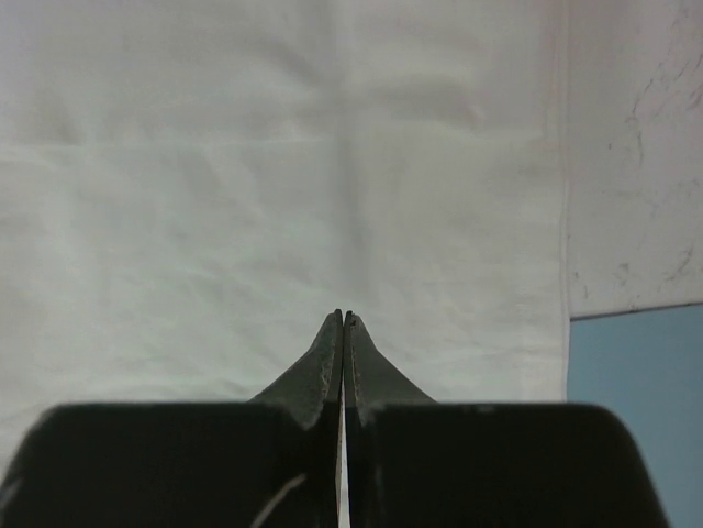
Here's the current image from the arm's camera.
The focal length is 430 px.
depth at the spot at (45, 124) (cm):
16.2
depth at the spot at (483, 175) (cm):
18.1
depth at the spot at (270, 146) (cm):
17.1
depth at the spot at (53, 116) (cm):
16.1
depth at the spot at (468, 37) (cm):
16.5
